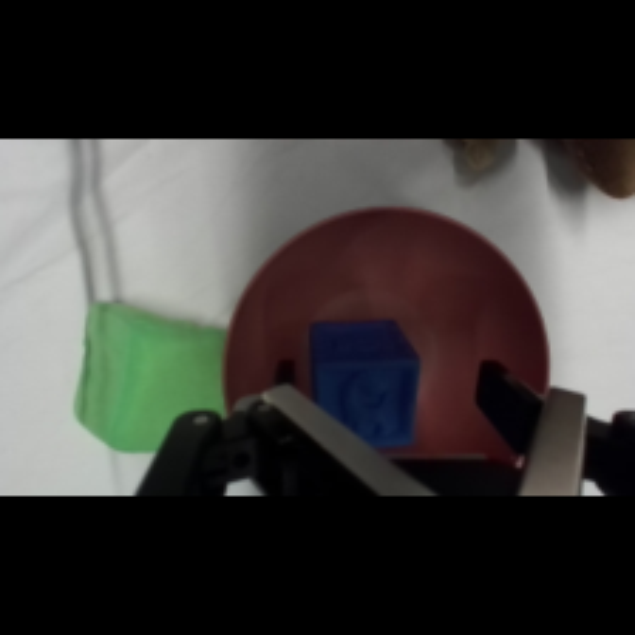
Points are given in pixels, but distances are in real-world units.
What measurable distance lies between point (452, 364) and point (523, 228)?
0.110 meters

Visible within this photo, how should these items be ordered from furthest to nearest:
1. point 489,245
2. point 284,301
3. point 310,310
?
point 310,310 → point 284,301 → point 489,245

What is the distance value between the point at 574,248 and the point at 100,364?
327 millimetres

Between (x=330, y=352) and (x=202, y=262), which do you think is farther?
(x=202, y=262)

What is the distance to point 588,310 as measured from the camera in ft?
0.815

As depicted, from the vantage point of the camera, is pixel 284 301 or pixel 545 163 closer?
pixel 284 301

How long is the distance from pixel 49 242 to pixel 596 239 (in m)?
0.378

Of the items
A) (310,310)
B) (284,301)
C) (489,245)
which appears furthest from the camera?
(310,310)

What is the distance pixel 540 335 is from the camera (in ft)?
0.602

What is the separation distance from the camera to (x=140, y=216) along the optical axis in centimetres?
23.0

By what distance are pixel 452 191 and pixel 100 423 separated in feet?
0.891

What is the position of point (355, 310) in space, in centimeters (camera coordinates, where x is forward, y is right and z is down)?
(23.5, 2.5, -0.8)

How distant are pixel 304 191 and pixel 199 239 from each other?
7.8 centimetres

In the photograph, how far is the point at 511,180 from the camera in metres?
0.239

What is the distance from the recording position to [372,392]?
0.551 ft

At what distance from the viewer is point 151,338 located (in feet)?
0.637

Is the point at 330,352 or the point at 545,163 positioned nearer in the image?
the point at 330,352

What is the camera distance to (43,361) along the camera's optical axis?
0.769ft

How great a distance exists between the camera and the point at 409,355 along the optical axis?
6.65 inches

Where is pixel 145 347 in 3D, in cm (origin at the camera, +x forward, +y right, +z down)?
(19.3, -9.7, 1.4)

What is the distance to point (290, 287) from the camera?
0.204 meters

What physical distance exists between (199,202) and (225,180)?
0.91 inches

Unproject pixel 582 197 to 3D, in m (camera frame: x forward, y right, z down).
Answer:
(0.242, 0.186, -0.088)
